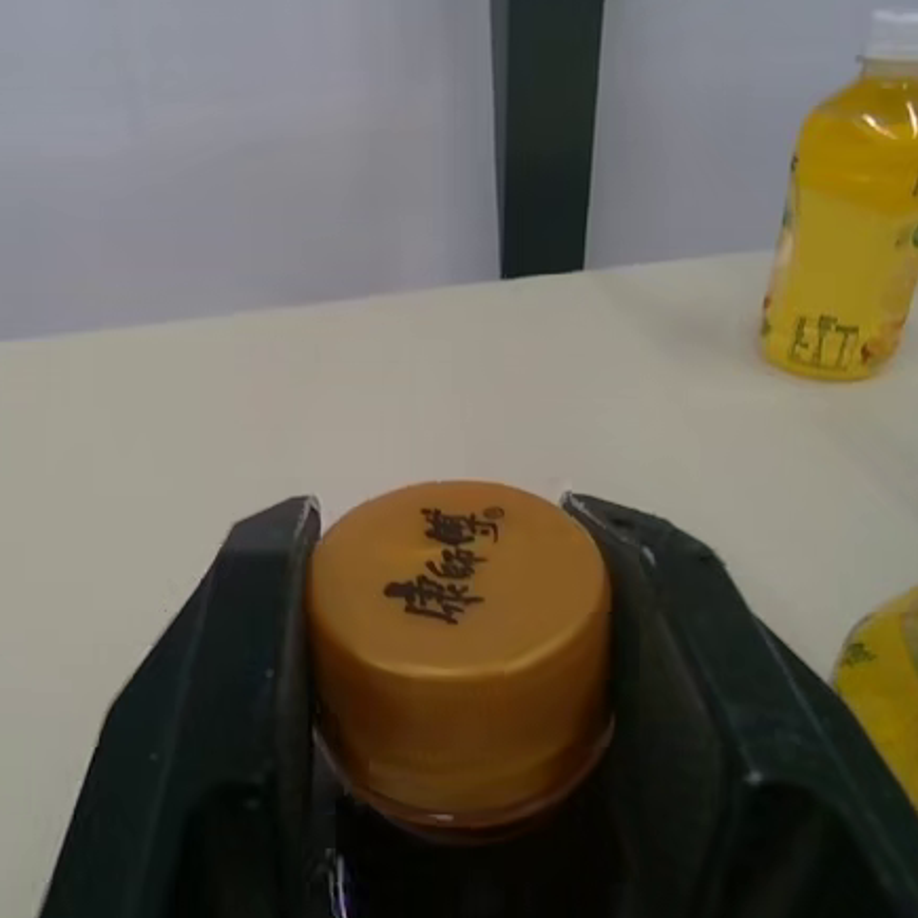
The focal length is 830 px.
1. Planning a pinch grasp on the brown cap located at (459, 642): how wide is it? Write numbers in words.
Twenty-seven millimetres.
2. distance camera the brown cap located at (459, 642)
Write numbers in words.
Seventy-three millimetres.
